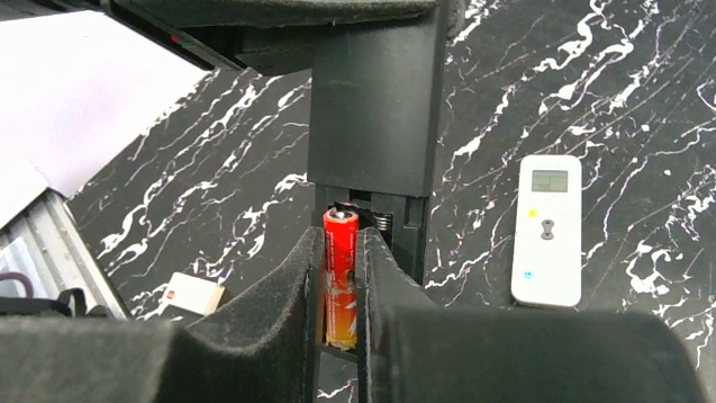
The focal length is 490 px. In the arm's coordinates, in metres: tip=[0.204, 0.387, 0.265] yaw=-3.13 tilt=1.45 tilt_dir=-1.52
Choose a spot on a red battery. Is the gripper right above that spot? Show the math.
Red battery: at (341, 221)
Where the gripper would land: (341, 239)
Offset right in the image ≈ 0.005 m
Offset up in the image ≈ -0.001 m
Image right, in the arm's axes = (cos(yaw), sin(yaw)) = (cos(-3.13), sin(-3.13)) = (-1.000, -0.012)
Image up, in the arm's axes = (-sin(yaw), cos(yaw)) = (0.012, -1.000)
Move = offset right × image right + offset up × image up = 0.005 × (-1.000, -0.012) + (-0.001) × (0.012, -1.000) = (-0.005, 0.001) m
Target = tip + move = (0.204, 0.387) + (-0.005, 0.001) = (0.199, 0.388) m
Length of the move = √((-0.005)² + 0.001²) = 0.005 m
Lined up (within 0.02 m)? 0.005 < 0.02, so yes
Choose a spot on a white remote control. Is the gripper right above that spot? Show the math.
White remote control: at (546, 256)
Where the gripper would land: (341, 239)
Offset right in the image ≈ 0.076 m
Offset up in the image ≈ 0.086 m (measured in the arm's xy plane; from this camera angle, the point appears below the landing spot)
Image right, in the arm's axes = (cos(yaw), sin(yaw)) = (cos(-3.13), sin(-3.13)) = (-1.000, -0.012)
Image up, in the arm's axes = (-sin(yaw), cos(yaw)) = (0.012, -1.000)
Move = offset right × image right + offset up × image up = 0.076 × (-1.000, -0.012) + 0.086 × (0.012, -1.000) = (-0.075, -0.087) m
Target = tip + move = (0.204, 0.387) + (-0.075, -0.087) = (0.129, 0.300) m
Length of the move = √((-0.075)² + (-0.087)²) = 0.115 m
Lined up (within 0.02 m)? 0.115 ≥ 0.02, so no
